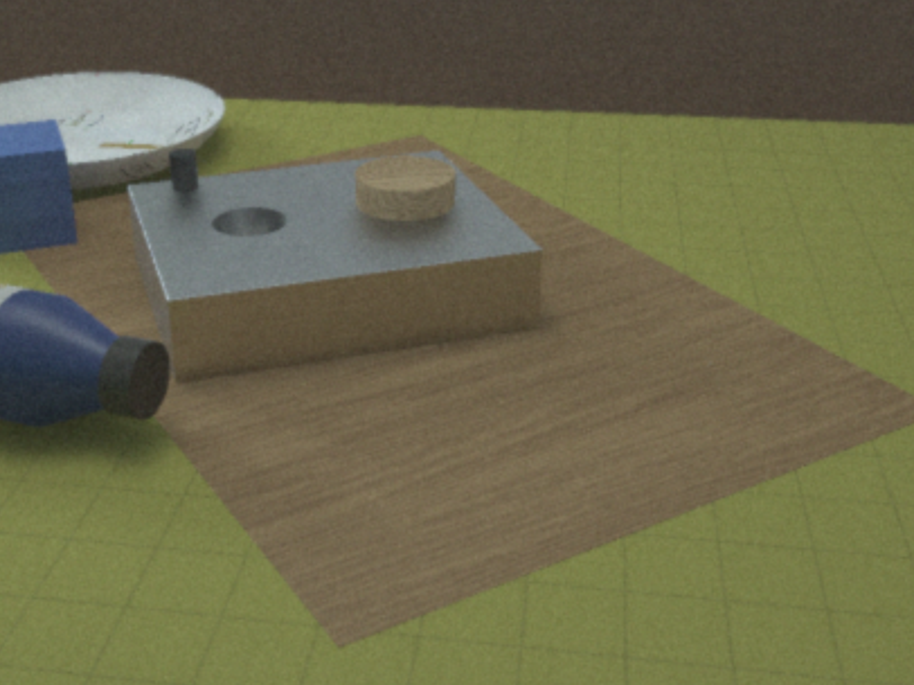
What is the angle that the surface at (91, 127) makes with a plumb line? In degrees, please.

90

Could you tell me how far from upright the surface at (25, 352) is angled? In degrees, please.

33

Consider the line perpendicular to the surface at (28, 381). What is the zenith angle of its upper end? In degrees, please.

81

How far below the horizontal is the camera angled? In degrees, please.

28

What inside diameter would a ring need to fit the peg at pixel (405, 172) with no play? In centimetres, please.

4.7

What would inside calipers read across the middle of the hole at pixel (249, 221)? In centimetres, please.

3.5

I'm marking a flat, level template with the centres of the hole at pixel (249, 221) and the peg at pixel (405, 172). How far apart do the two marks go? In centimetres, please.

7.5

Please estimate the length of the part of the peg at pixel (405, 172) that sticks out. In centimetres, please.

1.4

